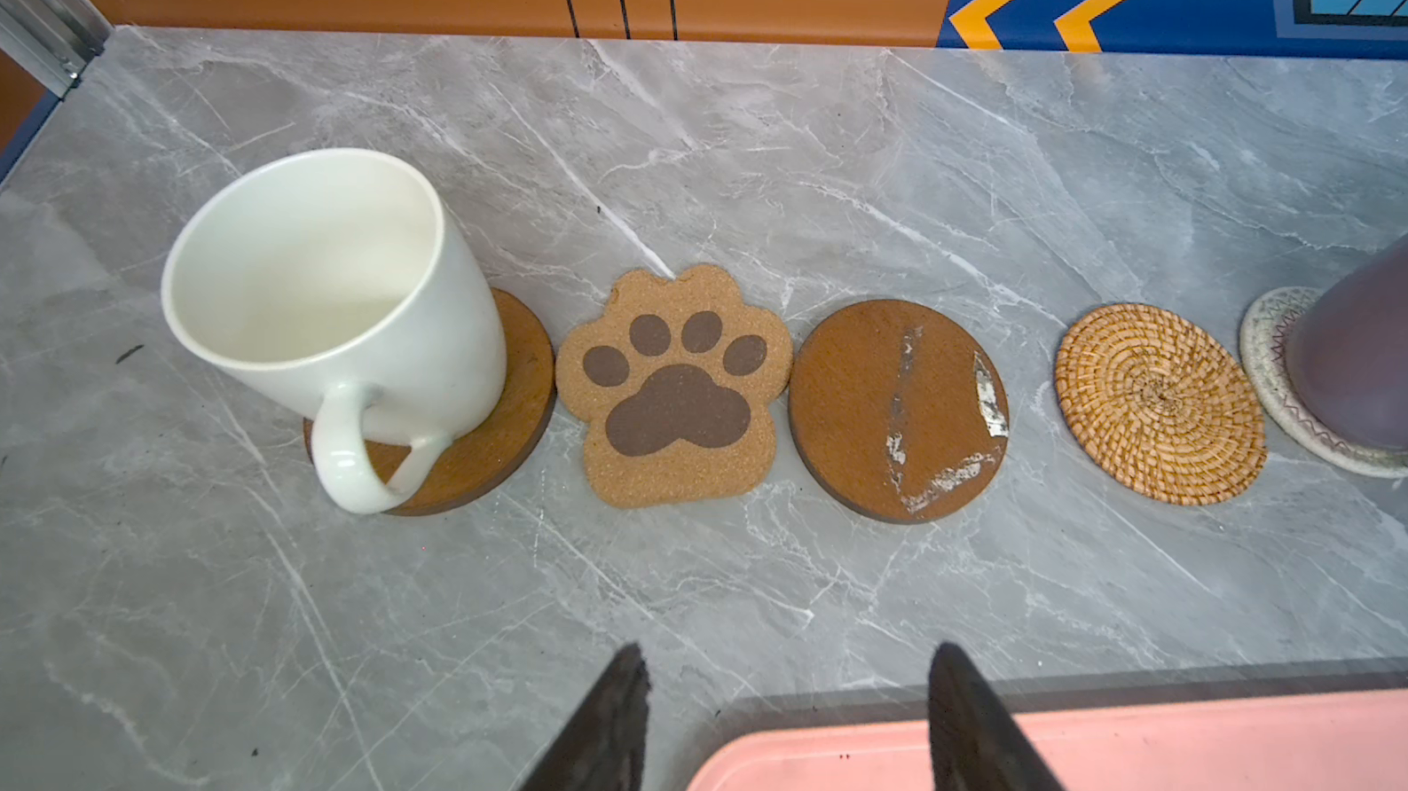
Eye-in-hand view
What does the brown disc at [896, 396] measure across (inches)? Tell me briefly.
The brown disc at [896, 396] has a width of 4.3 inches.

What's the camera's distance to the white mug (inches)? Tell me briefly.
Seen from the camera, the white mug lies at a depth of 9.4 inches.

